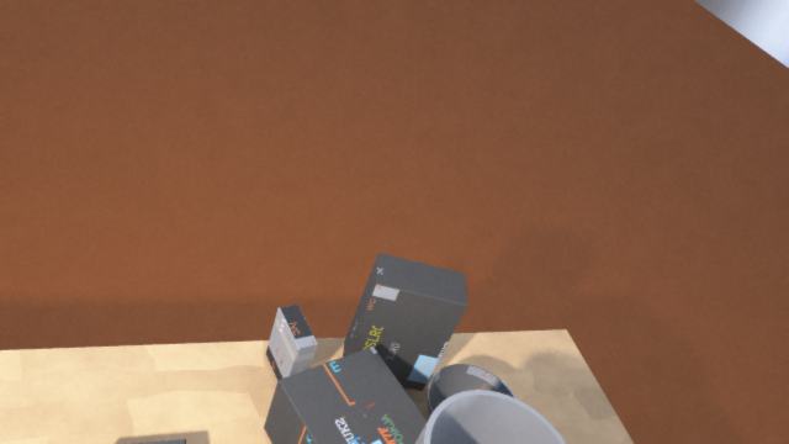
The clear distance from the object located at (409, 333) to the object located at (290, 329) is 0.04 m.
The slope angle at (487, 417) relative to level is 90 deg.
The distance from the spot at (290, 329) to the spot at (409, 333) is 0.10 m.
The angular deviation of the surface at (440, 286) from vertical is 90 deg.
